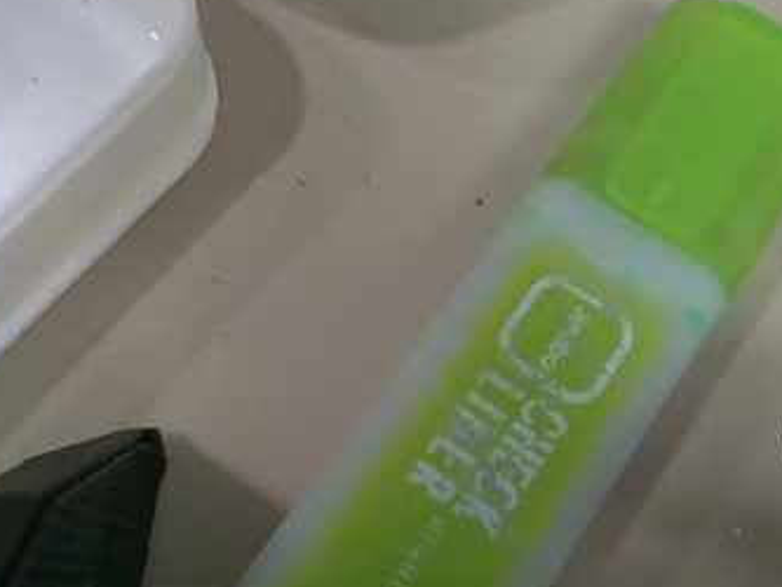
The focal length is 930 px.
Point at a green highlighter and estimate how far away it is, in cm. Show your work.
Location: (503, 451)
Edge pixels: (381, 399), (583, 531)
Size in the image = √((583 − 381)² + (531 − 399)²) = 241 px
Physical size ≈ 2.4 cm
Depth = focal length × physical size / size in the image = 930 × 2.4 / 241 = 9.3 cm
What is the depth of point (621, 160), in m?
0.10
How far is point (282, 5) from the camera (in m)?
0.12
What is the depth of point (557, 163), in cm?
10.5
